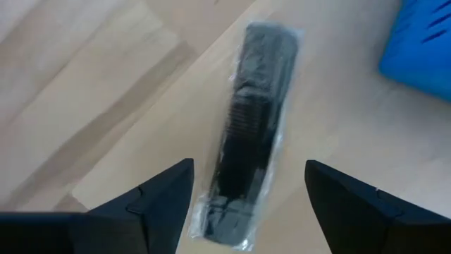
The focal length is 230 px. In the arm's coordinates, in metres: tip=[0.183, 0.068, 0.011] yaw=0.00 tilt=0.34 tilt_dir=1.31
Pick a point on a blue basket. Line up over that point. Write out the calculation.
Blue basket: pixel (416, 62)
Going straight down, the gripper lands at: (241, 161)
Offset right in the image ≈ 0.076 m
Offset up in the image ≈ 0.050 m
Image right, in the arm's axes = (cos(yaw), sin(yaw)) = (cos(0.00), sin(0.00)) = (1.000, 0.000)
Image up, in the arm's axes = (-sin(yaw), cos(yaw)) = (0.000, 1.000)
Move = offset right · image right + offset up · image up = 0.076 · (1.000, 0.000) + 0.050 · (0.000, 1.000) = (0.076, 0.050) m
New position = tip + move = (0.183, 0.068) + (0.076, 0.050) = (0.259, 0.118) m
Length of the move = √(0.076² + 0.050²) = 0.091 m
Lined up before moving (within 0.02 m)? 0.091 ≥ 0.02, so no
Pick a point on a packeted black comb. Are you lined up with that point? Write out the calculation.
Packeted black comb: pixel (270, 46)
Going straight down, the gripper lands at: (241, 161)
Offset right in the image ≈ 0.015 m
Offset up in the image ≈ 0.065 m
Image right, in the arm's axes = (cos(yaw), sin(yaw)) = (cos(0.00), sin(0.00)) = (1.000, 0.000)
Image up, in the arm's axes = (-sin(yaw), cos(yaw)) = (0.000, 1.000)
Move = offset right · image right + offset up · image up = 0.015 · (1.000, 0.000) + 0.065 · (0.000, 1.000) = (0.015, 0.065) m
New position = tip + move = (0.183, 0.068) + (0.015, 0.065) = (0.198, 0.133) m
Length of the move = √(0.015² + 0.065²) = 0.067 m
Lined up (within 0.02 m)? 0.067 ≥ 0.02, so no
